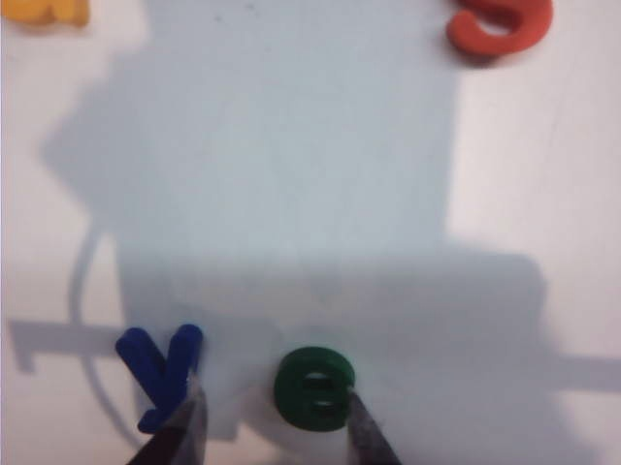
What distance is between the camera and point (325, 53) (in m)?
0.097

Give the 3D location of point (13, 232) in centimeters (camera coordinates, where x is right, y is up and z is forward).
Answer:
(-8.1, 0.0, 11.8)

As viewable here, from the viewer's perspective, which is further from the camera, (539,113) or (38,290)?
(38,290)

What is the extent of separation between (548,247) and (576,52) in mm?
43

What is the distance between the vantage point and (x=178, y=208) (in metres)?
0.111

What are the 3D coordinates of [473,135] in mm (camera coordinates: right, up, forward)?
(35, 22, 99)

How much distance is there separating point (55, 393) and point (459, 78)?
14.1 centimetres

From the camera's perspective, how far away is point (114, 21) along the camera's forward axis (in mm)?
99

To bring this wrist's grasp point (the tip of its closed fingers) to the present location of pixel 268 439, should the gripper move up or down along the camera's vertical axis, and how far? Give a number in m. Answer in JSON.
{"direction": "down", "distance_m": 0.024}

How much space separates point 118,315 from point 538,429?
0.390ft

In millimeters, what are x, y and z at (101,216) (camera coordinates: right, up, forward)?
(-55, 4, 114)

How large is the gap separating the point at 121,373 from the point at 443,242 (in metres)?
0.098

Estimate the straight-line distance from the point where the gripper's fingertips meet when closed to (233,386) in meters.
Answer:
0.034

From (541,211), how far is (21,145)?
5.00 inches

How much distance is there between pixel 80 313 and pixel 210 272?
40mm

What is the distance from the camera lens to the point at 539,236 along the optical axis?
0.105m

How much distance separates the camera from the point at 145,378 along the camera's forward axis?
12.2 cm

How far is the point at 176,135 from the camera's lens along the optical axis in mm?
106

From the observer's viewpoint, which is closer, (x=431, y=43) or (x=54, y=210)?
(x=431, y=43)

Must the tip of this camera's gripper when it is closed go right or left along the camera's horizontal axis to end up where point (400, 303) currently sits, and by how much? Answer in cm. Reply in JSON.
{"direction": "right", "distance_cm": 3.1}

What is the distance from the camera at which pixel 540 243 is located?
0.105m

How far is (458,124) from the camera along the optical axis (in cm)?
9.9

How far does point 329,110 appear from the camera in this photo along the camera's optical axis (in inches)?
3.96

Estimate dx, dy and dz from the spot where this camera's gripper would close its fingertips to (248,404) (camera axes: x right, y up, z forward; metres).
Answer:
(-0.010, -0.013, 0.031)
